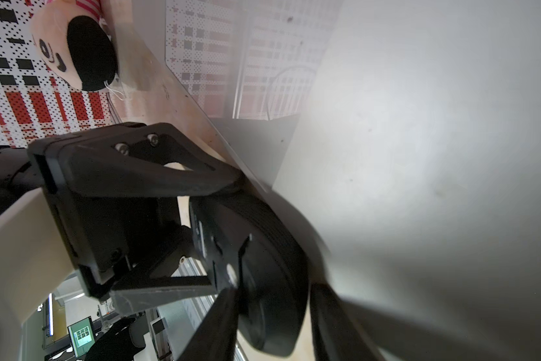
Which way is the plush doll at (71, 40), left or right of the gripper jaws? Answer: left
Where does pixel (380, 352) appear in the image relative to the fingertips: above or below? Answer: below
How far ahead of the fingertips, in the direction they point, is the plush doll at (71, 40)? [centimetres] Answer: approximately 29.2 cm
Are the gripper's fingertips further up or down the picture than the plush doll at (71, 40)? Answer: down
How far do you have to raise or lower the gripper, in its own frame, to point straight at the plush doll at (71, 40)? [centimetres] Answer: up: 11.2 cm
